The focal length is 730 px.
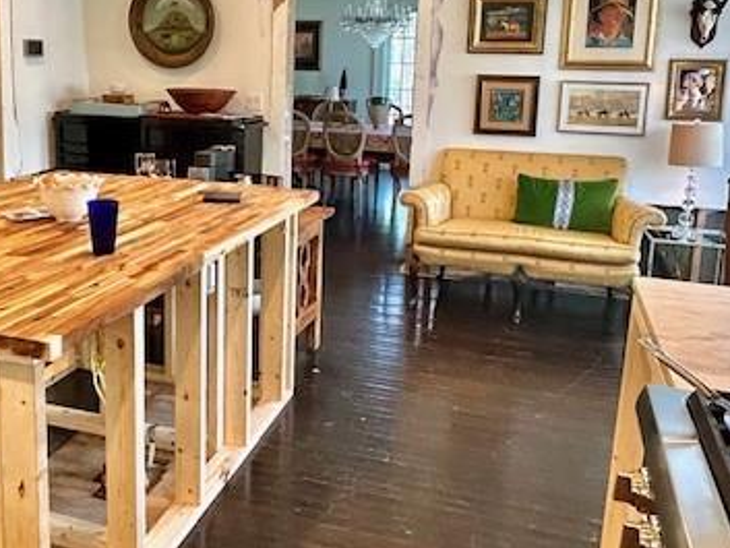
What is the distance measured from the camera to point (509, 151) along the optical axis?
5.06m

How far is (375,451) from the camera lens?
2.82m

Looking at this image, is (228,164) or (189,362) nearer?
(189,362)

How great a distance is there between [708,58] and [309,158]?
3611 millimetres

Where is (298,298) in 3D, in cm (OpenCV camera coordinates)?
(-32, 11, 354)

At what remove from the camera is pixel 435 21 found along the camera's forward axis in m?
4.99

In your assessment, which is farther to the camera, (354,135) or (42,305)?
(354,135)

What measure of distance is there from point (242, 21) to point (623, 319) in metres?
3.29

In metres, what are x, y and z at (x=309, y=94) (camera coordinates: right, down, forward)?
(-0.76, -2.43, 9.67)

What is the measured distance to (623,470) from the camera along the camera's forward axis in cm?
196

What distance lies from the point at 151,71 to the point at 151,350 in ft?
9.93

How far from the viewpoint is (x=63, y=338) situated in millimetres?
1331

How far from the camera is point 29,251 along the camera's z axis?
6.16 ft

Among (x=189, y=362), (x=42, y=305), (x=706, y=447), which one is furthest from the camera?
(x=189, y=362)

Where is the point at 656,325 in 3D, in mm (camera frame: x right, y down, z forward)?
(578, 95, 1591)

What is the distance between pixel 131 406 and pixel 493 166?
12.0ft

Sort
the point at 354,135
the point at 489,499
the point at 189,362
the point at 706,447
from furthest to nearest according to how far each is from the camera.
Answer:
1. the point at 354,135
2. the point at 489,499
3. the point at 189,362
4. the point at 706,447

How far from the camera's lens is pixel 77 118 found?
5226 mm

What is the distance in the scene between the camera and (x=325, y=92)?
9.59 metres

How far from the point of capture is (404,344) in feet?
12.7

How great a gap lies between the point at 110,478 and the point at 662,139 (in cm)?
417

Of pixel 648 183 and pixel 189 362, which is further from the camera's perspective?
pixel 648 183

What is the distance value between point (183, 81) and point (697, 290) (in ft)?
14.9
